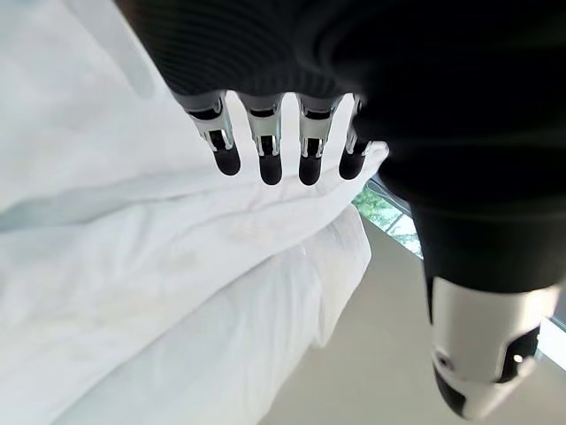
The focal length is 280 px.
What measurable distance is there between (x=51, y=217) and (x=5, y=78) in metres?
0.093

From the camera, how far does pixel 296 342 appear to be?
59.4 centimetres

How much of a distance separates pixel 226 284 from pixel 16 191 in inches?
14.19

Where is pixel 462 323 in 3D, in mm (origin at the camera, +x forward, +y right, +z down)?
(78, 49, 27)

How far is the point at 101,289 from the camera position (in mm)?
259

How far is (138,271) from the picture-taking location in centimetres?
28.6

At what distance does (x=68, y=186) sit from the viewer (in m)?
0.194

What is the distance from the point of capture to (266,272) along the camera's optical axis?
1.886 ft

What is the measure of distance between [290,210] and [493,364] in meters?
0.444

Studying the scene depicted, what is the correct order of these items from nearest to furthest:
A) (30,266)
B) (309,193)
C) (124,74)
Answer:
1. (124,74)
2. (30,266)
3. (309,193)

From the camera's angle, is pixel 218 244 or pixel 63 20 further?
pixel 218 244

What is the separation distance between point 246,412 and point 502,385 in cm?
50.6

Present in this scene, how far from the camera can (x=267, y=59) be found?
7.1 centimetres

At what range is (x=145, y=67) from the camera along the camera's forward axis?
0.597 ft

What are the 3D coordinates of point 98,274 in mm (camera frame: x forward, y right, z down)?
(245, -167, 40)

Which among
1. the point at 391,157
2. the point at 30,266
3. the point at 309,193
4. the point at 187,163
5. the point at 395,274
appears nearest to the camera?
the point at 391,157

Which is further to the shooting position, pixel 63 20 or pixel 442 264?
pixel 63 20

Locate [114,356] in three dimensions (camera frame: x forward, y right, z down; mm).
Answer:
(343, -215, 158)

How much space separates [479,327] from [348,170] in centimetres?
12.6

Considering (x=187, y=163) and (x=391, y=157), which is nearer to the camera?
(x=391, y=157)

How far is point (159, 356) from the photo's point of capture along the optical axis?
40.5 centimetres

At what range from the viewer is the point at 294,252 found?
2.153 feet

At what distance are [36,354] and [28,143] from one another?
0.202 meters
